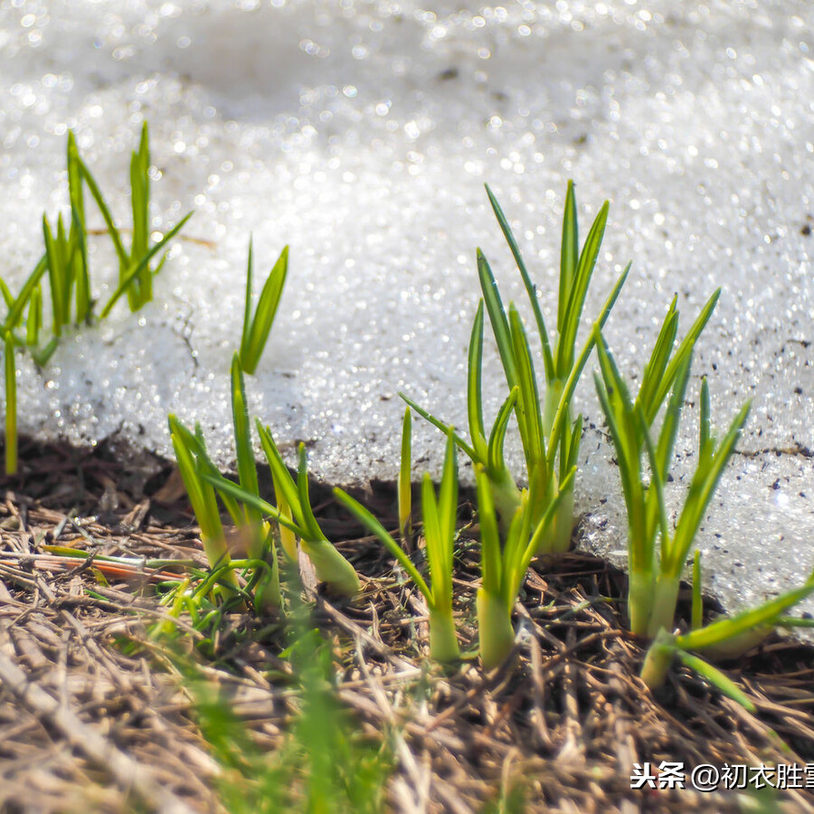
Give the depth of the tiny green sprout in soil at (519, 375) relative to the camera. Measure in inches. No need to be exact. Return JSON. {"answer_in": 10}
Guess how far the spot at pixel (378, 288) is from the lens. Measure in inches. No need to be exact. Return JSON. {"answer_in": 14}
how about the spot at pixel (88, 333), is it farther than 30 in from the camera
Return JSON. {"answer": false}
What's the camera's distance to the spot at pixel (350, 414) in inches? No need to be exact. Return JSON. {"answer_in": 13}
